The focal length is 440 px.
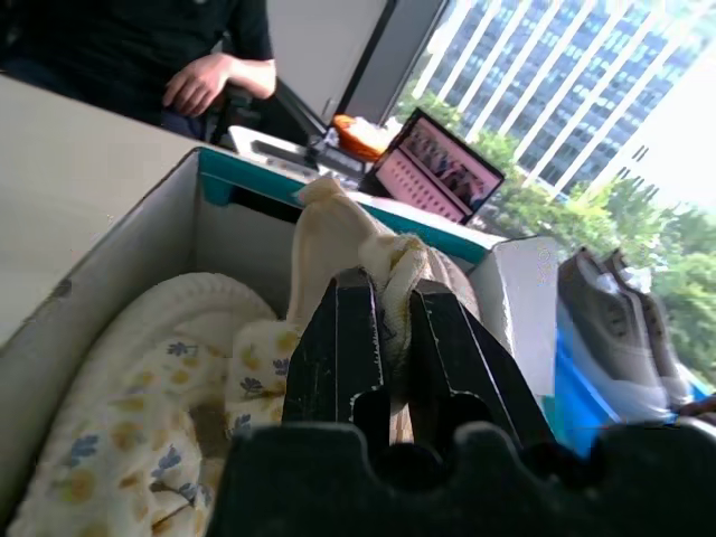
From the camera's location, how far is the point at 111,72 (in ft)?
2.942

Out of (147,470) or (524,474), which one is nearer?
(524,474)

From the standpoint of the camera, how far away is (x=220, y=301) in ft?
0.732

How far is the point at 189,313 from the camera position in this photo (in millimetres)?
209

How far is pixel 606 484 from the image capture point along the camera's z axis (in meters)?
0.051

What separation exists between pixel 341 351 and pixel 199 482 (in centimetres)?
13.8

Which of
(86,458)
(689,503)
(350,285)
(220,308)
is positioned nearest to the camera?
(689,503)

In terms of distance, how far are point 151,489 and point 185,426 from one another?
0.082ft

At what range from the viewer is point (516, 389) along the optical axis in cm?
6.6

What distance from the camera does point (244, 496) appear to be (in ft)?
0.165

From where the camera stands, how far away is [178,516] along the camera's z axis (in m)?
0.158

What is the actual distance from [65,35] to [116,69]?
0.369 feet

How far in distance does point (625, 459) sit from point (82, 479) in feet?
0.534

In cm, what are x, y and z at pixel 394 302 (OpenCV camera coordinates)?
(0.8, 0.7, 8.4)

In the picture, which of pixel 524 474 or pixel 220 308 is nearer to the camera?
pixel 524 474

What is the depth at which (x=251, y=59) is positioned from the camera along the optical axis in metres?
0.969

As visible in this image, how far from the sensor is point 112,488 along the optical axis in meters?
0.148

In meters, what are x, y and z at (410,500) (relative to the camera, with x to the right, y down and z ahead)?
(0.007, 0.027, 0.051)

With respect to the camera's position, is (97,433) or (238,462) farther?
(97,433)

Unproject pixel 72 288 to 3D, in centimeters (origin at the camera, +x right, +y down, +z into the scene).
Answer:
(-10.0, 0.8, 15.7)

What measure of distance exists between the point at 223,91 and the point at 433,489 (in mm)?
990

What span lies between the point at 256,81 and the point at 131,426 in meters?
0.910

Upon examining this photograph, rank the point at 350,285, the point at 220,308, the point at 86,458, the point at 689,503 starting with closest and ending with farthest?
the point at 689,503
the point at 350,285
the point at 86,458
the point at 220,308
